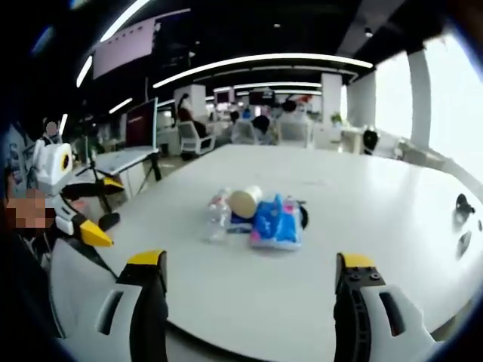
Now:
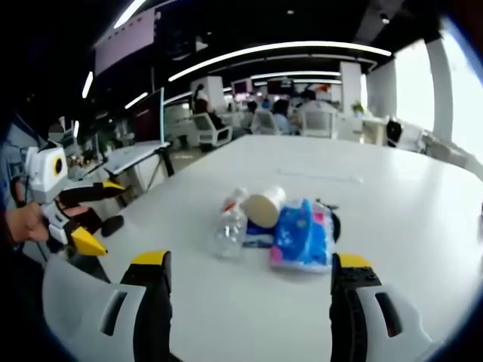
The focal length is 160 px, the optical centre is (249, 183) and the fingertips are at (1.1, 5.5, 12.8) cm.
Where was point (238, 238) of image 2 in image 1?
[224, 224]
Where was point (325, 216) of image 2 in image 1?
[294, 208]
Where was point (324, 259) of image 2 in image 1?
[294, 240]
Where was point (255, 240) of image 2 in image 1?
[237, 227]
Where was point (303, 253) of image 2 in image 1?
[276, 234]
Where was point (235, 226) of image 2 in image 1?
[221, 216]
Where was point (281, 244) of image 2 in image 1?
[259, 230]
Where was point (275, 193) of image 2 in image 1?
[254, 190]
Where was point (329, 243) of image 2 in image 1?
[298, 228]
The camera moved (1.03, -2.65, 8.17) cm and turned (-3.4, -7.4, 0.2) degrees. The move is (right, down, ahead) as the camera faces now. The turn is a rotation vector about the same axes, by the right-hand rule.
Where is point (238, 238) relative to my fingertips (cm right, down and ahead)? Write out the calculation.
Same point in image 1: (224, 224)
Lens distortion: small
Corrected for the turn = (224, 224) rotated by (3.4, 7.4, -0.2) degrees = (245, 214)
Parallax in y = 214 - 238 = -24 px
Pixels from centre = 214 - 183 = 31 px
Depth = (focal length * move down - pixels from centre * move ahead) / parallax = (160 * (-2.65) - 31 * 8.17) / (-24) = (-424 - 253.27) / (-24) = -677.27 / (-24) = 28.2 cm
Right of the camera: about -2.0 cm
Down from the camera: about 10.0 cm
Offset = (right, down, depth) - fingertips = (-2.0, 10.0, 28.2) - (1.1, 5.5, 12.8) = (-3.1, 4.5, 15.4) cm
If I closed now, would that point be between the fingertips? no
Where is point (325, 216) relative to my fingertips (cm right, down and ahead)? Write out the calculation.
Same point in image 1: (294, 208)
Lens distortion: too large to triangulate
Depth: about 28.3 cm
Right of the camera: about 14.9 cm
Down from the camera: about 6.5 cm
Offset = (right, down, depth) - fingertips = (14.9, 6.5, 28.3) - (1.1, 5.5, 12.8) = (13.8, 1.0, 15.5) cm
If I closed now, would that point be between the fingertips? no
